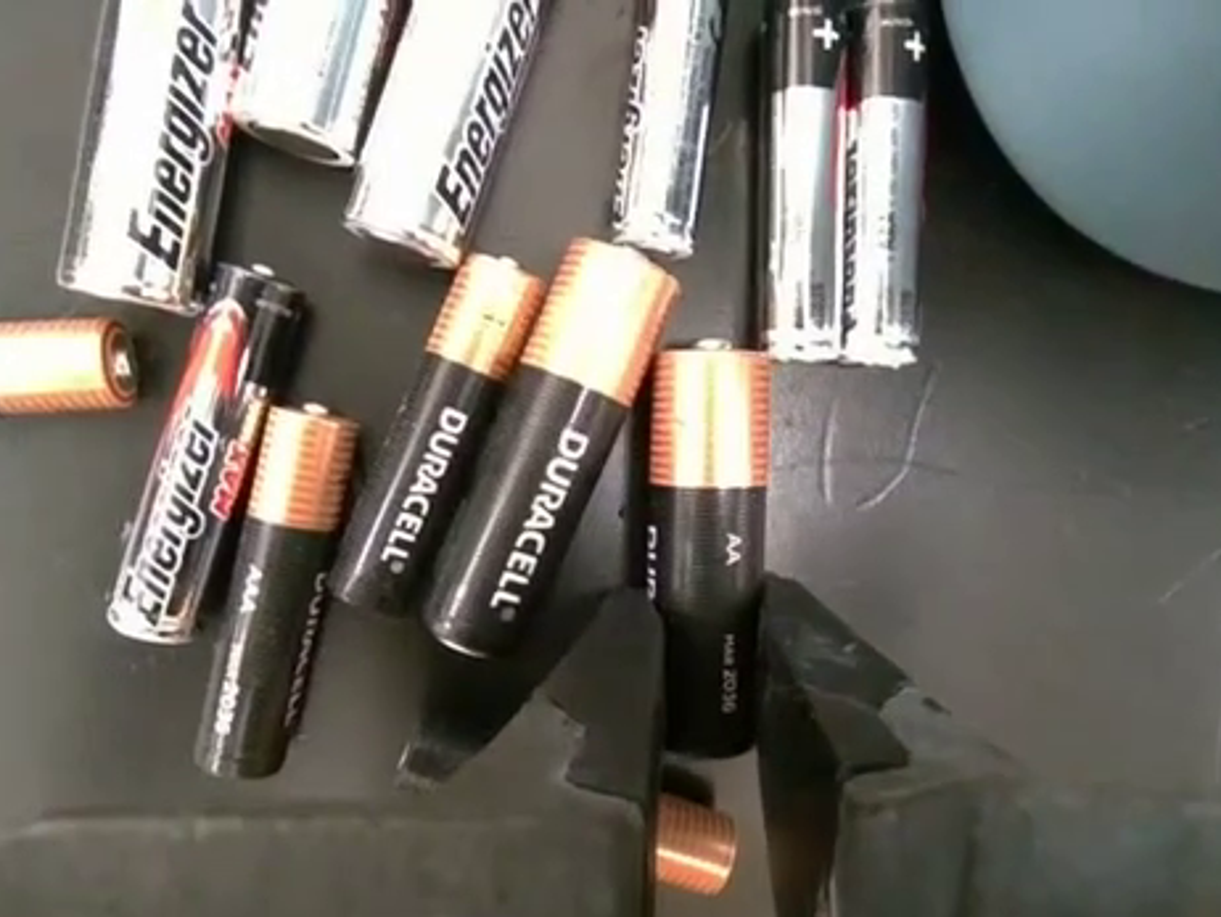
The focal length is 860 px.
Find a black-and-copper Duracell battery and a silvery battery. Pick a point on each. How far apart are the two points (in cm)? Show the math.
Black-and-copper Duracell battery: at (418, 474), depth ~ 9.6 cm
Silvery battery: at (154, 122), depth ~ 9.3 cm
Offset across the image ~ 4.8 cm
Depth offset = 9.6 - 9.3 = 0.3 cm
Straight-line distance = sqrt(offset across the image**2 + depth offset**2) = sqrt(4.8**2 + 0.3**2) = 4.8 cm
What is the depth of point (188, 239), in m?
0.096
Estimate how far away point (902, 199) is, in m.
0.105
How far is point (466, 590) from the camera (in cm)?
9.3
